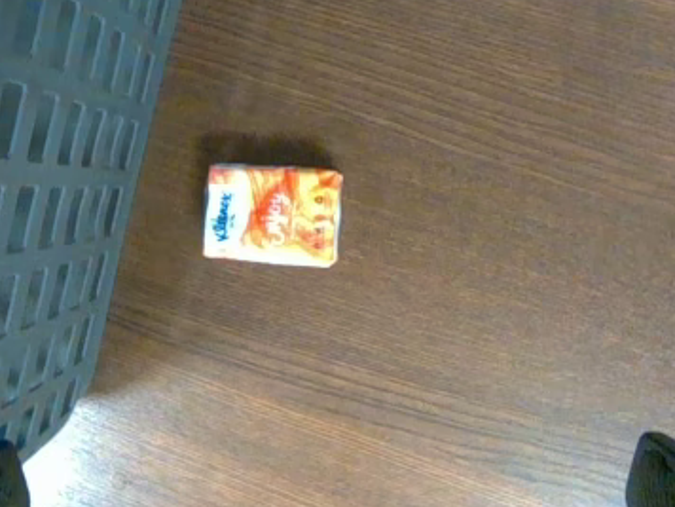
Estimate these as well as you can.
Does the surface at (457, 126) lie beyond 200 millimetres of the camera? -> yes
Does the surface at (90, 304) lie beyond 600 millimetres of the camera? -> no
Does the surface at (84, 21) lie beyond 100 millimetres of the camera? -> yes
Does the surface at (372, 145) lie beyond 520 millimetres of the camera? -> no
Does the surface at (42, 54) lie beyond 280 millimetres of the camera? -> no
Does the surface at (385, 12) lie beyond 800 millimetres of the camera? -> no
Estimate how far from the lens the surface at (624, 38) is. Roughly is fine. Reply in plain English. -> As far as I can tell, the surface at (624, 38) is 337 millimetres from the camera.
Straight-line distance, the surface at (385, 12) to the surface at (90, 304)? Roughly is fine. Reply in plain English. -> The estimated distance from the surface at (90, 304) to the surface at (385, 12) is 235 millimetres.
